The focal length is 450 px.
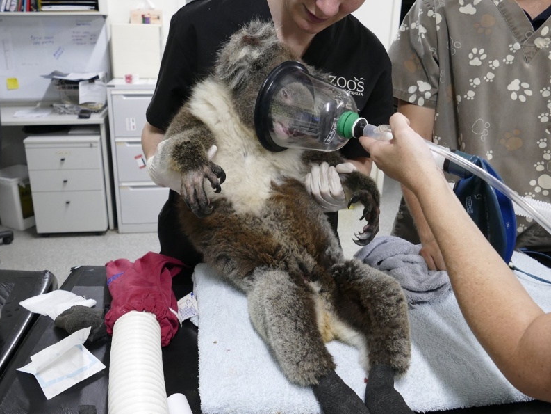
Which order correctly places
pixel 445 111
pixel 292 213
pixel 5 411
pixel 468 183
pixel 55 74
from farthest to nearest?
pixel 55 74 → pixel 445 111 → pixel 292 213 → pixel 468 183 → pixel 5 411

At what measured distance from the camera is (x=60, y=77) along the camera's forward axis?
13.4ft

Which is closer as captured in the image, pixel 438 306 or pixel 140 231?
pixel 438 306

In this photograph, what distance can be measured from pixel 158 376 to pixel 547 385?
2.42ft

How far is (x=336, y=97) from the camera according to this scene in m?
1.25

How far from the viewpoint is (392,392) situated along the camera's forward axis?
1.02m

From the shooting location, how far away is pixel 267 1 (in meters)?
1.48

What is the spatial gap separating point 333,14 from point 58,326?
114 cm

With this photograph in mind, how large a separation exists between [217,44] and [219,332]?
0.89m

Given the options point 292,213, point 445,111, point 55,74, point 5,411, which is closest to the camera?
point 5,411

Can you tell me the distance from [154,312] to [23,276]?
0.61 m

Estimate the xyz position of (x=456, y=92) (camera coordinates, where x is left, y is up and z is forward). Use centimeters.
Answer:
(-64, 41, 166)

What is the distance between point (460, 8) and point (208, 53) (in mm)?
891

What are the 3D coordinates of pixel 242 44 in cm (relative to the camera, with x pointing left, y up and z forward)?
(10, 48, 133)

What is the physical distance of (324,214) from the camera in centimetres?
150

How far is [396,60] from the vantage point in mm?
1700

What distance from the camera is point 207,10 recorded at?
144 cm

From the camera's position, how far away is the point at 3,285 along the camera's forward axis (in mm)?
1420

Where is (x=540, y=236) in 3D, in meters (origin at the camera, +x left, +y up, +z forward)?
(-0.98, -0.11, 1.73)

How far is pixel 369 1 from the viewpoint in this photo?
431 cm

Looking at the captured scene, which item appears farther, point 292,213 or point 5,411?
point 292,213

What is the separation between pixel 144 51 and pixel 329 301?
3.75m

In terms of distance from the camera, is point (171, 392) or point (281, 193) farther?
point (281, 193)
